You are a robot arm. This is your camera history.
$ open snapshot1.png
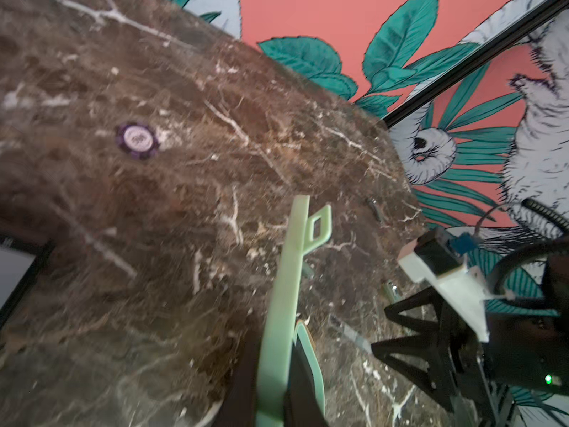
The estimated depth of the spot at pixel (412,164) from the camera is eighty-one centimetres.
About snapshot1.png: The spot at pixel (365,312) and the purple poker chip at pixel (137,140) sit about thirty-eight centimetres from each other.
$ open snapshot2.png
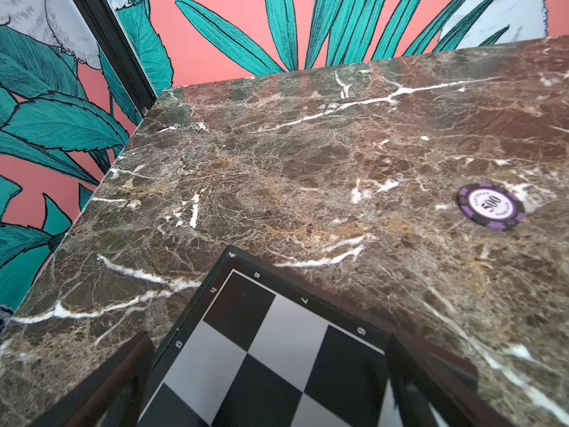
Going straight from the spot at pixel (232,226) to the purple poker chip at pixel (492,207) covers twenty centimetres.
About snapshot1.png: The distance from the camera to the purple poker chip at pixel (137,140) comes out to twenty-three centimetres.
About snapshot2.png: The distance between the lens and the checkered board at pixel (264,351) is twelve centimetres.
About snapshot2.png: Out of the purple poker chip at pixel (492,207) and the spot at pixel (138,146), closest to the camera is the purple poker chip at pixel (492,207).
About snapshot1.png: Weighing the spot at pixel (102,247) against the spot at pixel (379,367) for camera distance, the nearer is the spot at pixel (102,247).
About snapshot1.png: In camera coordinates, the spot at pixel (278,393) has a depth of seven centimetres.
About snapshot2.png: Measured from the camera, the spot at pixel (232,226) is twenty-one centimetres away.
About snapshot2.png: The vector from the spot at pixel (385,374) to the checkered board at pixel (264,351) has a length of six centimetres.
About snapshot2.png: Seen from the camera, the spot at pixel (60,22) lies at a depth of twenty-eight centimetres.
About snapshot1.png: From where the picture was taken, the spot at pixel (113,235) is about nineteen centimetres away.
